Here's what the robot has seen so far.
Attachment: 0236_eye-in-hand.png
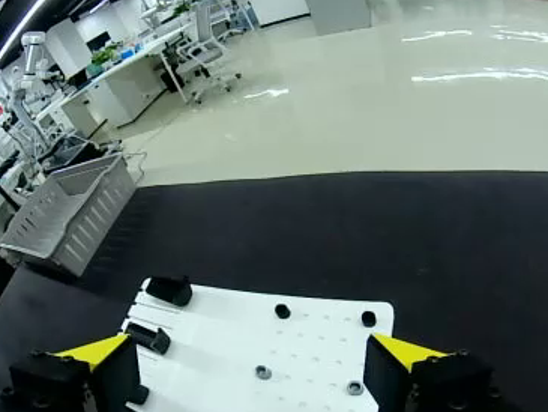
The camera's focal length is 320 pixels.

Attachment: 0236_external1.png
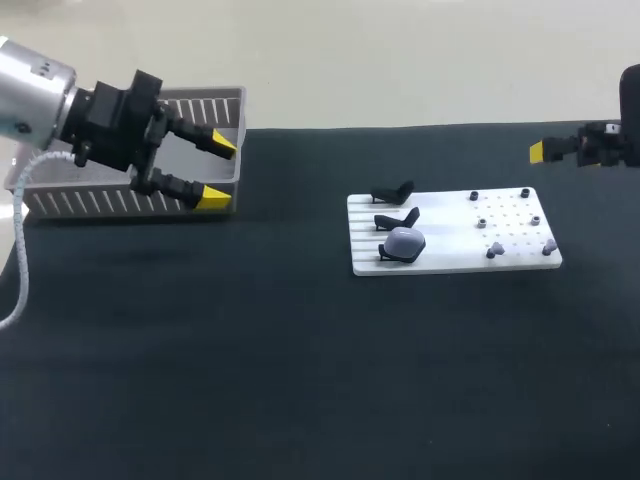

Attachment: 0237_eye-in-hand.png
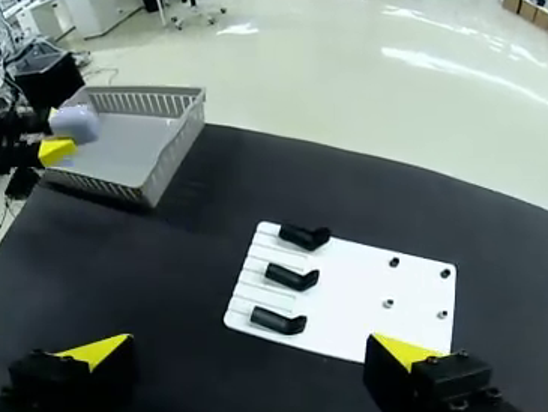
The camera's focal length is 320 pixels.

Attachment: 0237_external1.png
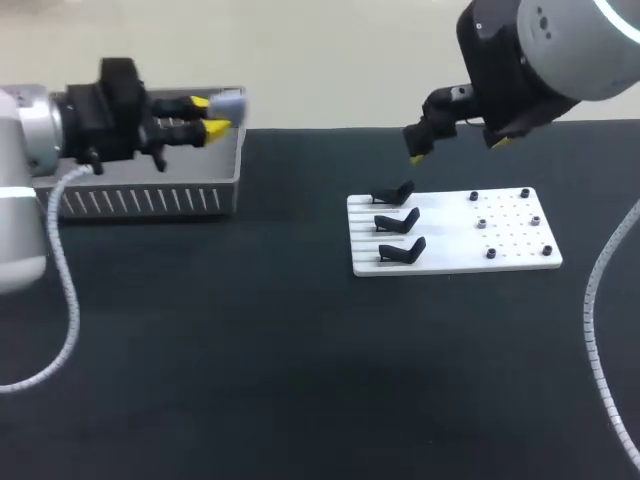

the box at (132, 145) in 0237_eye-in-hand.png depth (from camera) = 23in
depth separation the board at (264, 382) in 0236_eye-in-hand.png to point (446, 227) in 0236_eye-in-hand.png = 2in
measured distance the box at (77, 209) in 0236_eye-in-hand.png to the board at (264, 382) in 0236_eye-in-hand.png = 16in
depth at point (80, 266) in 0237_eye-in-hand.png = 17in
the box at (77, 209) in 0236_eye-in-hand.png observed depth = 17in
